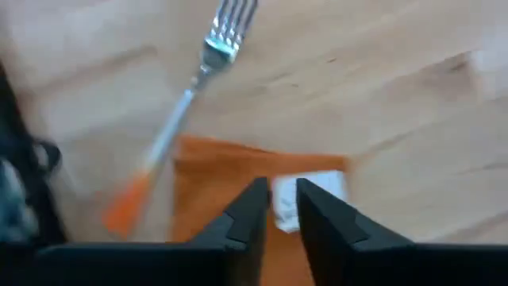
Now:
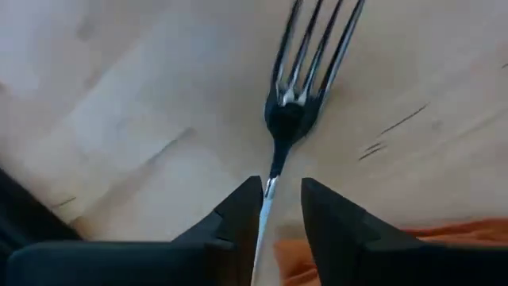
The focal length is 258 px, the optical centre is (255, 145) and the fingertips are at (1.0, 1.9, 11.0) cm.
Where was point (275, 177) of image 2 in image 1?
[195, 91]
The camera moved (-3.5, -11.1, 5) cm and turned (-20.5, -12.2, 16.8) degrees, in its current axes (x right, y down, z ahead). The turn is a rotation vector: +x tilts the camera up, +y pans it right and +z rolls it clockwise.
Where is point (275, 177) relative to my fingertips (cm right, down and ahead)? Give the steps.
In image 1: (195, 91)
Lens distortion: small
With the camera's turn undone = (195, 91) rotated by (20.5, 12.2, -16.8) degrees = (218, 2)
Parallax in y = 2 − 177 = -175 px
Pixels from centre = 2 − 145 = -143 px
Depth = (focal length × move down − pixels from centre × move ahead) / parallax = (258 × (-11.1) − (-143) × 5) / (-175) = (-2863.8 − (-715)) / (-175) = -2148.8 / (-175) = 12.3 cm
Right of the camera = (x − centre x) × depth / focal length = (275 − 255) × 12.3 / 258 = 1.0 cm
Down from the camera = (y − centre y) × depth / focal length = (177 − 145) × 12.3 / 258 = 1.5 cm
From the fingertips = (right, down, depth) − fingertips = (1.0, 1.5, 12.3) − (1.0, 1.9, 11.0) = (0.0, -0.4, 1.3) cm
Between the fingers? maybe
